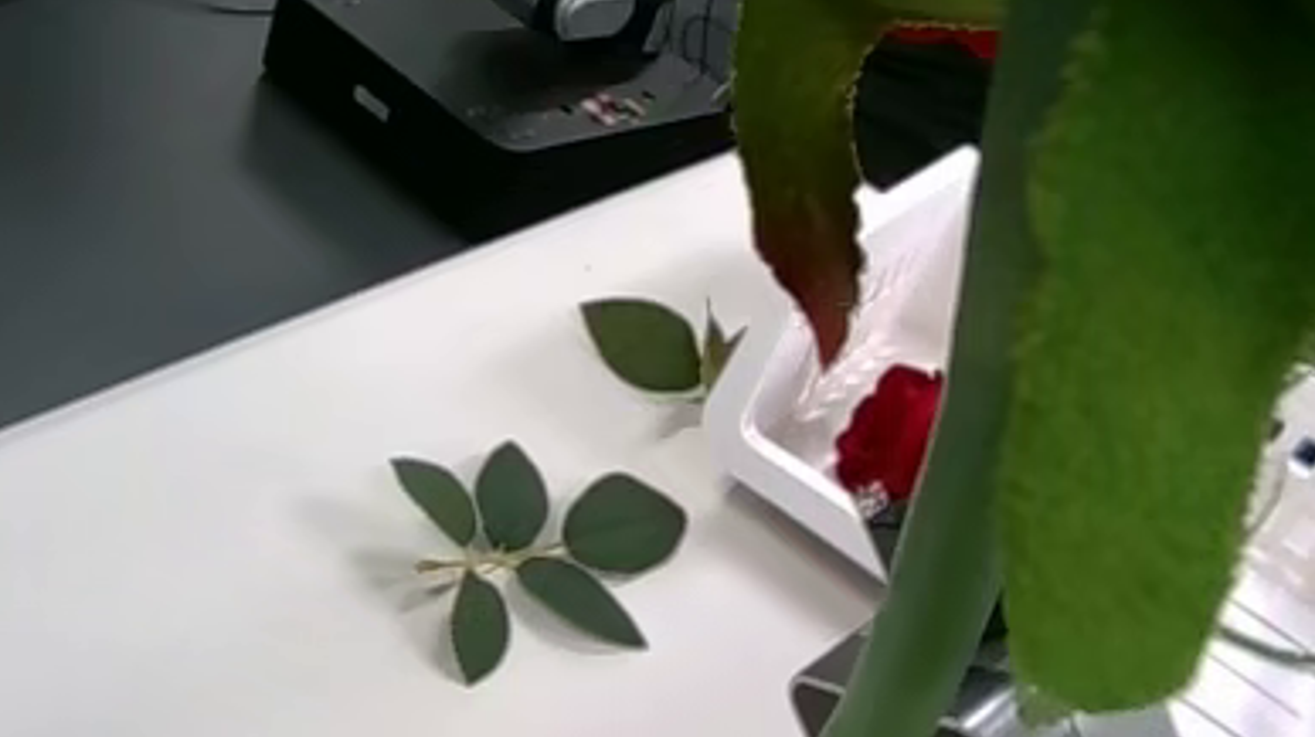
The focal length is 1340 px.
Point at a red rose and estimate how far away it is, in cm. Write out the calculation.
Pixel: (888, 443)
Edges: (867, 494), (904, 367)
Apparent size = √((904 - 867)² + (494 - 367)²) = 132 px
Real size ≈ 6.4 cm
Depth = focal length × real size / apparent size = 1340 × 6.4 / 132 = 65.0 cm
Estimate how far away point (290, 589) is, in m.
0.489
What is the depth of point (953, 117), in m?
1.411
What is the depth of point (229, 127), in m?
2.181
